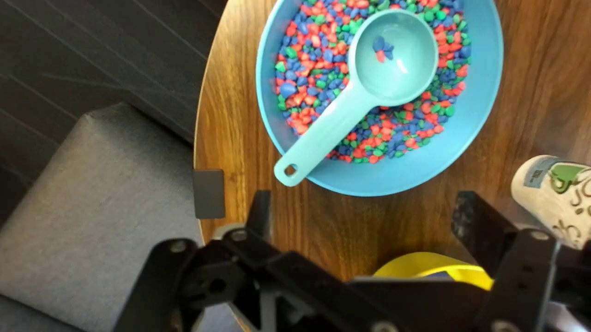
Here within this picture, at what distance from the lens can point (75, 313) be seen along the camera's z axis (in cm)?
100.2

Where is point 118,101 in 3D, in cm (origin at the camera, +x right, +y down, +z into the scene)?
(-65.5, -24.0, 123.4)

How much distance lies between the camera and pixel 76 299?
3.236 feet

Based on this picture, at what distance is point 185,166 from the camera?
1.052 metres

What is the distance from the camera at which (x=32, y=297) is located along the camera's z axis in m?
0.974

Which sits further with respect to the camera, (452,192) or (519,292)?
(452,192)

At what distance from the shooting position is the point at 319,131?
236mm

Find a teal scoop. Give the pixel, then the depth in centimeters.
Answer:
(332, 122), 23.4 centimeters

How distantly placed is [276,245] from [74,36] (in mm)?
1195

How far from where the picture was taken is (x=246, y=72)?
0.280 metres

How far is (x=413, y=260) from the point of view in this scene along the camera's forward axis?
330 mm

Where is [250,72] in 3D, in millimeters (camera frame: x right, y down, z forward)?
(-39, -79, 280)

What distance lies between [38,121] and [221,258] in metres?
1.424

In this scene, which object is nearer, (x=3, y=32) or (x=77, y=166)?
(x=77, y=166)

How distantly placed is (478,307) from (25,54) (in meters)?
1.470

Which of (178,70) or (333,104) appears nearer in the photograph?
(333,104)

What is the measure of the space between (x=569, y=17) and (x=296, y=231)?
31.9 cm

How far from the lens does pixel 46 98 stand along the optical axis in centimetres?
118.3
